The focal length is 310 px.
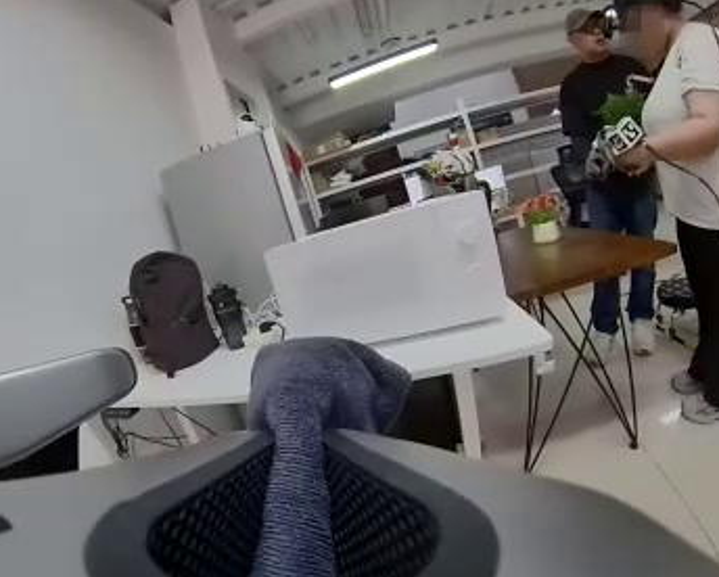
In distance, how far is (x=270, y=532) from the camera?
0.083 metres

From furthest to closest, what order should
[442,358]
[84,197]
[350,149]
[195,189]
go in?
[350,149] > [195,189] > [84,197] > [442,358]

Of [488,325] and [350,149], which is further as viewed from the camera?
[350,149]

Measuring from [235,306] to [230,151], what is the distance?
0.677m

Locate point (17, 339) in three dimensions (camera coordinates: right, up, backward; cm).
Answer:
(-88.1, -15.9, -53.6)

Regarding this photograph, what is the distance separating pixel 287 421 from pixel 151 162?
155.3cm

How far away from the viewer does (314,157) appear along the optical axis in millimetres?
3522

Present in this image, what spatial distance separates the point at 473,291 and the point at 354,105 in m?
4.010

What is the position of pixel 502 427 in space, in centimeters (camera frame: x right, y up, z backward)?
(64.2, -61.1, -132.8)

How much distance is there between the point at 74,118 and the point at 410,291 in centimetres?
131.8

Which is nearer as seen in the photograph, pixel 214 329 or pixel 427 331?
pixel 427 331

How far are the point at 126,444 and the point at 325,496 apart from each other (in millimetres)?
1119

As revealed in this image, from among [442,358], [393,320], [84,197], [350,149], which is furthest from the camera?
[350,149]

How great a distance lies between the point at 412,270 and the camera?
0.599 m

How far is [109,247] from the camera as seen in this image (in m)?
0.905

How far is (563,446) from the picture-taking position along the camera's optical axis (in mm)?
1130

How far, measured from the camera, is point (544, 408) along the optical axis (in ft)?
4.468

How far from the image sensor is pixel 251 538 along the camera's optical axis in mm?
83

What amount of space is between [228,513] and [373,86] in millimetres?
4533

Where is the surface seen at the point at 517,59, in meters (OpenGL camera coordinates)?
(2.146, 2.854, -3.368)

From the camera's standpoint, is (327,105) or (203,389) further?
(327,105)

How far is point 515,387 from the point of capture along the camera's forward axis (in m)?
1.558

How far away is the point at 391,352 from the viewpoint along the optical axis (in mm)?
625
